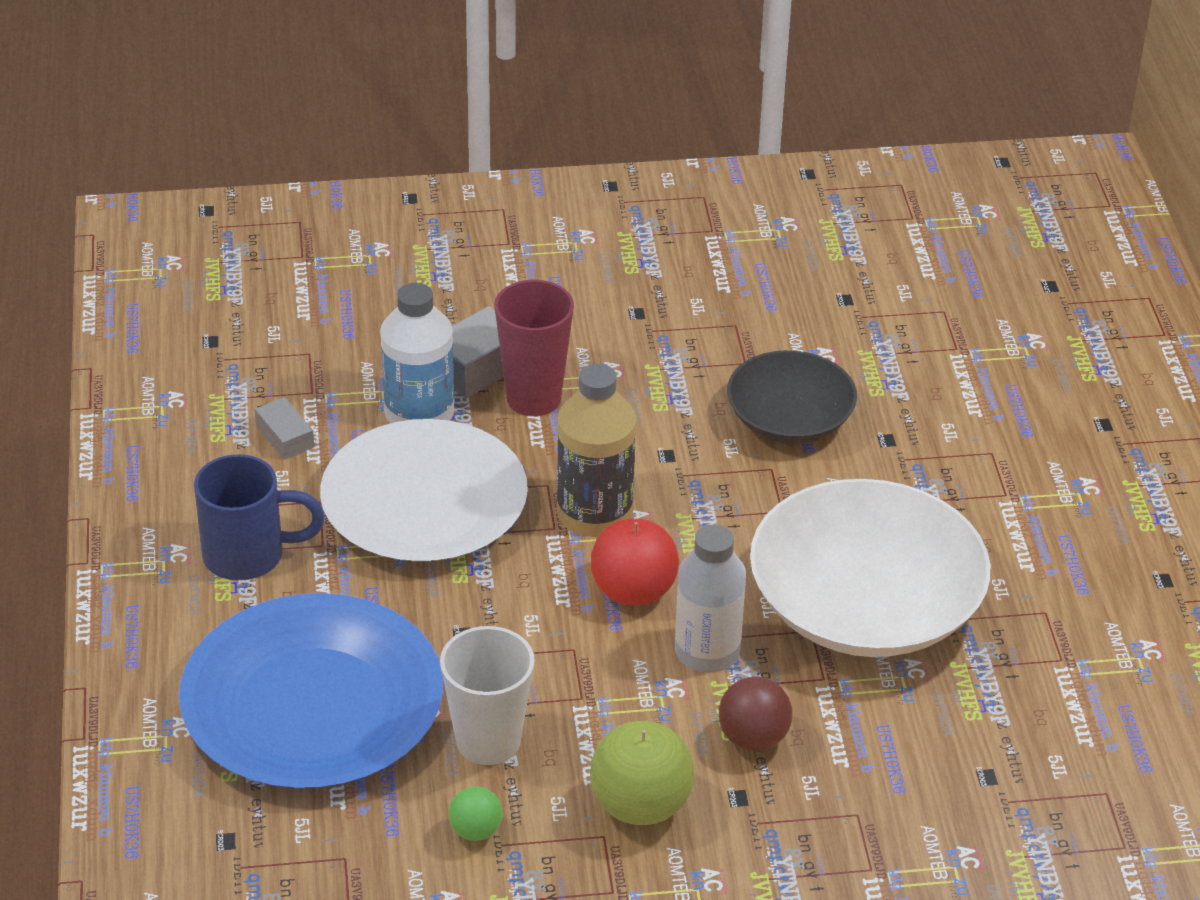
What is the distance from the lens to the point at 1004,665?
2.195m

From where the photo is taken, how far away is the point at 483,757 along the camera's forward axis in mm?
2102

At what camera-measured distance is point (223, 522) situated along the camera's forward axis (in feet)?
7.242

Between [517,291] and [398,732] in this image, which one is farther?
[517,291]

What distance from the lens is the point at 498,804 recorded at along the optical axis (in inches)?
80.38

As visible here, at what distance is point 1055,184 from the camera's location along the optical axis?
266.6 centimetres

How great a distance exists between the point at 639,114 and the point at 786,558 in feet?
5.679

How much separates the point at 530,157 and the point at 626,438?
5.331 ft

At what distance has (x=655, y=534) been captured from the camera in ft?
7.245

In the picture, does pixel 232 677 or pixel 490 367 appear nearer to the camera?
pixel 232 677

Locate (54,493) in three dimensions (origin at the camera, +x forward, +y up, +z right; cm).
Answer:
(329.7, -5.2, -65.0)

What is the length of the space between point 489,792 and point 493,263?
0.671 metres

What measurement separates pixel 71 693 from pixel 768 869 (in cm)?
56.2

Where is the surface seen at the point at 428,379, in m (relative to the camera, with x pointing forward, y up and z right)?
(2.348, 0.060, -0.146)

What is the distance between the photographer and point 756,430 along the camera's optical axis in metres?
2.355

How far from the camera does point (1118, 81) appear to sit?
3.967 metres

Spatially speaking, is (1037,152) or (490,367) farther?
(1037,152)
